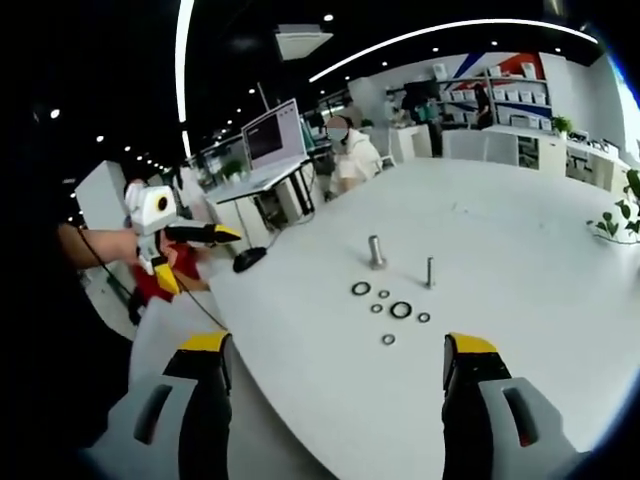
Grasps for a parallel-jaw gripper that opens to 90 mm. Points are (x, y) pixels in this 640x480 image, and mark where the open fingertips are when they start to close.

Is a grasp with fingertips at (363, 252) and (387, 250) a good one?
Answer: Yes

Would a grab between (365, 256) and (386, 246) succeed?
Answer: Yes

